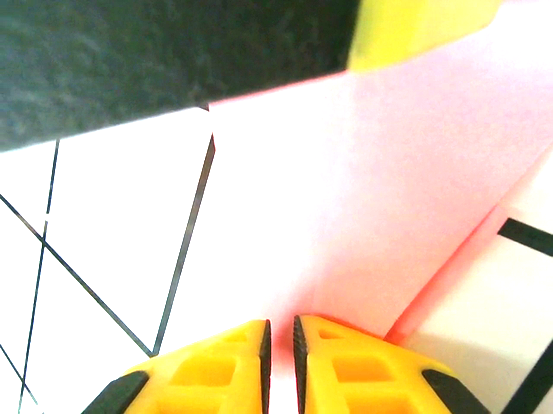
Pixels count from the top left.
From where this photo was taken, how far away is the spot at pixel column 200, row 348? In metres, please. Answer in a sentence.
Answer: The range from the camera to the spot at pixel column 200, row 348 is 0.073 metres.
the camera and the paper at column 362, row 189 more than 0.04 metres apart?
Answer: Yes
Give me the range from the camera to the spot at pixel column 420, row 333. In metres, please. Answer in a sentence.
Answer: The camera sees the spot at pixel column 420, row 333 at a depth of 0.079 metres.
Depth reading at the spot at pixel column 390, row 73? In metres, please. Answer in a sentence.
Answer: In camera coordinates, the spot at pixel column 390, row 73 has a depth of 0.077 metres.
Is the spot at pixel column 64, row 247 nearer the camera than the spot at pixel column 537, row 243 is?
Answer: No
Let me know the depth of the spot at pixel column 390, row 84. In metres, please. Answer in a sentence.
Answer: The distance between the lens and the spot at pixel column 390, row 84 is 0.077 metres.
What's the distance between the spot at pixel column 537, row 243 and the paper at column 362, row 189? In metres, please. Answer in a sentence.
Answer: The estimated distance from the paper at column 362, row 189 to the spot at pixel column 537, row 243 is 0.036 metres.
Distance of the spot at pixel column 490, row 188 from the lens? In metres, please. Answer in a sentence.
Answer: The camera sees the spot at pixel column 490, row 188 at a depth of 0.069 metres.
